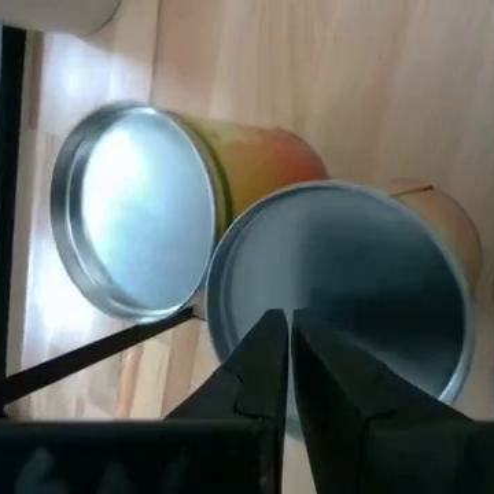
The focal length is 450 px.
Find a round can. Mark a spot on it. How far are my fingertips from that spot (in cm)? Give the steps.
Where the fingertips would meet: pixel (289, 329), depth ≈ 11.0 cm
Round can: pixel (334, 249), depth ≈ 10.8 cm
Forward = object depth - fingertip depth = 10.8 - 11.0 = -0.2 cm
Right of the fingertips ≈ 1.1 cm
Down from the fingertips ≈ -2.0 cm
Straight-line distance = sqrt(forward^2 + right^2 + down^2) = sqrt((-0.2)^2 + 1.1^2 + (-2.0)^2) = 2.3 cm
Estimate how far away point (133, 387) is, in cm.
34.4
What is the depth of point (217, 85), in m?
0.274
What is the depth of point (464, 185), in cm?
17.9
